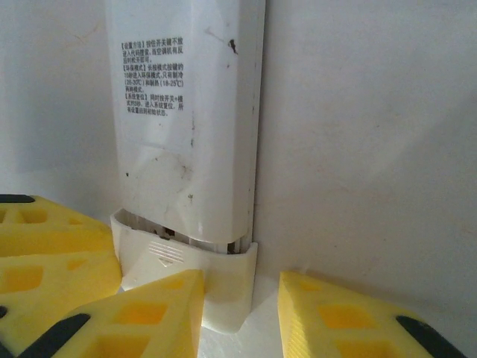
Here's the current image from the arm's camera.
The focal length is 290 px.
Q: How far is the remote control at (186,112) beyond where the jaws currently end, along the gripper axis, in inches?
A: roughly 0.4in
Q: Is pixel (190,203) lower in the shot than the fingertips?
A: no
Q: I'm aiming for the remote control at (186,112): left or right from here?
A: left
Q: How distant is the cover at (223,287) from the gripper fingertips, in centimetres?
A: roughly 0.6cm
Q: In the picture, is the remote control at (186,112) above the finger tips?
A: yes
